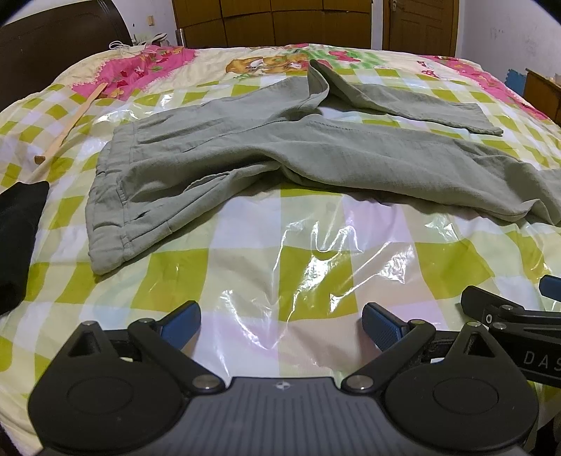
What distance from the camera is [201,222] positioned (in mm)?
224

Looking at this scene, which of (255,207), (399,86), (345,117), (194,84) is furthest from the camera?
(194,84)

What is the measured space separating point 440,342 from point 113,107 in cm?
75.9

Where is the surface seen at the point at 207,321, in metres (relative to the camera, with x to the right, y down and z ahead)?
(-0.049, 0.052, 0.164)

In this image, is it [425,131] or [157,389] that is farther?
[425,131]

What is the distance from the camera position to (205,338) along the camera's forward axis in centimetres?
15.6

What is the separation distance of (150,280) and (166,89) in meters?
0.609

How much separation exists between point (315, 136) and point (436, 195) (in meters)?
0.157

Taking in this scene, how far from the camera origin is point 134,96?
508 mm

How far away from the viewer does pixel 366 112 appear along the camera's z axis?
0.356 m

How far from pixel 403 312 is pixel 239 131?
276mm

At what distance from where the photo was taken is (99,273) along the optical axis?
0.622 feet

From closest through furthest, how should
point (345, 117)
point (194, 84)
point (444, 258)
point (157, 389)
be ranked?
point (157, 389)
point (444, 258)
point (345, 117)
point (194, 84)

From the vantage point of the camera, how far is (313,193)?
0.235m

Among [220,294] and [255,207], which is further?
[255,207]

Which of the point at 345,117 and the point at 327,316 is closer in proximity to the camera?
the point at 327,316

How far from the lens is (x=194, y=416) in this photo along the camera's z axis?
0.154 feet

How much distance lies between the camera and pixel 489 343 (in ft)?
0.215

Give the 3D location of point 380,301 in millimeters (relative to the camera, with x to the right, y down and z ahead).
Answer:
(68, 40, 168)

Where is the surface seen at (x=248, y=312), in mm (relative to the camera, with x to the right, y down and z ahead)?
(-22, 46, 169)

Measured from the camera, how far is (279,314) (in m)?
0.168

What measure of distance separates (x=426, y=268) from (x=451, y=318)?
0.046m

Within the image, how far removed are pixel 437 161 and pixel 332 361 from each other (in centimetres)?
26.5
